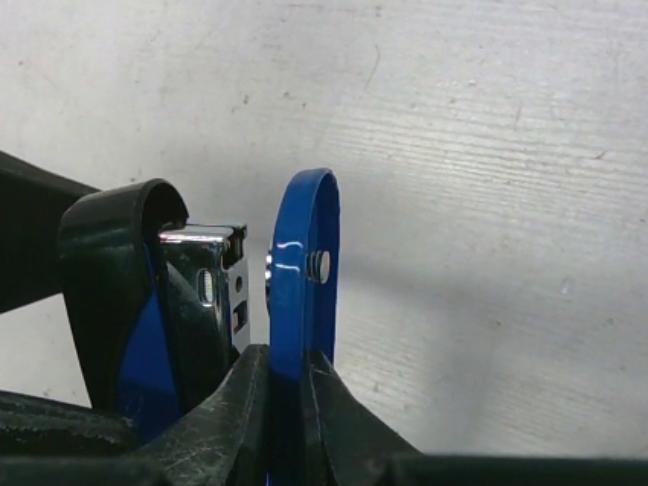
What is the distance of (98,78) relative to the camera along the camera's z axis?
1.160ft

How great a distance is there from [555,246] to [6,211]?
19.9cm

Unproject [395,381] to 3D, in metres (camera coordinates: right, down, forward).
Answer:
(0.032, 0.063, 0.271)

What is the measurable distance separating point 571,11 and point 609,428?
16.3 centimetres

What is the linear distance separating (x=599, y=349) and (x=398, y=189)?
0.10 metres

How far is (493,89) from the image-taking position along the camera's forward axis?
25.4 centimetres

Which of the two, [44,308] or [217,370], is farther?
[44,308]

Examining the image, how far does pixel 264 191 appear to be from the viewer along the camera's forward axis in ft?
0.99

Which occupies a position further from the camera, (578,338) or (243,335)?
(578,338)

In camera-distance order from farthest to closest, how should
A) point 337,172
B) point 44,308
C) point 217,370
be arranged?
point 44,308 → point 337,172 → point 217,370

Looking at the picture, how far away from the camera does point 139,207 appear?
133mm

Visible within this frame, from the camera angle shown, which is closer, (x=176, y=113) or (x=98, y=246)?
(x=98, y=246)

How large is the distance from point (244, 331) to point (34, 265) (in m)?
0.09

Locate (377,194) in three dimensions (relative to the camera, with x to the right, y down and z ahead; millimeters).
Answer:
(24, -22, 276)

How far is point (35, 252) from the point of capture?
7.27 inches

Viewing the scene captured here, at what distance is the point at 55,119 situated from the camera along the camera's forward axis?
37.1cm

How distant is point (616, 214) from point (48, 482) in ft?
0.79

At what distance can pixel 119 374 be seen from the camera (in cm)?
13.8

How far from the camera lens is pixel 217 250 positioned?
5.19 inches

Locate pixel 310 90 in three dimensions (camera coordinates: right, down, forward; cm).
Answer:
(-0.7, -7.2, 29.2)

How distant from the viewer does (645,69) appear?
0.755 ft

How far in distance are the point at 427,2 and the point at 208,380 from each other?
199 millimetres

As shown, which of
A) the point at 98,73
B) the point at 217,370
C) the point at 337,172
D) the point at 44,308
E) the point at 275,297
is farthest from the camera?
the point at 44,308
